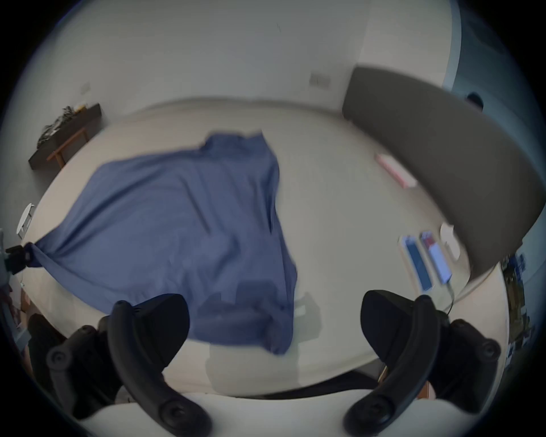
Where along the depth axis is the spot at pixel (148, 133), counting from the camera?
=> 20.4 inches.
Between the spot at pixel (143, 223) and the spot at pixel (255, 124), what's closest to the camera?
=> The spot at pixel (143, 223).
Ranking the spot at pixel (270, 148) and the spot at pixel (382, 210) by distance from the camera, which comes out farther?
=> The spot at pixel (270, 148).
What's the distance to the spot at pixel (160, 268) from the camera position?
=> 8.4 inches.
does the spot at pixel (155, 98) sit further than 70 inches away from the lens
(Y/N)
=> N.
